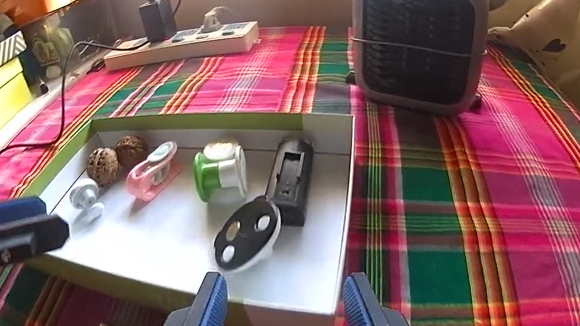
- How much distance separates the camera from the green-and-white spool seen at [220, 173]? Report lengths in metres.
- I'd estimate 0.208 metres.
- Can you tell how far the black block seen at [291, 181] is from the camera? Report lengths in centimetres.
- I'd say 20.2 centimetres.
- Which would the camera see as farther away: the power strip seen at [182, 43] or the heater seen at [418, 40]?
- The farther one is the power strip.
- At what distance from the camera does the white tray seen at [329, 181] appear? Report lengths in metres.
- The white tray seen at [329, 181] sits about 0.225 metres away.
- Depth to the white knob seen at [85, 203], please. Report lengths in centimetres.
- Somewhere near 22.1 centimetres.
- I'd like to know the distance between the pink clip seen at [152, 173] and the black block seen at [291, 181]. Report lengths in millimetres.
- I'd say 100 millimetres.
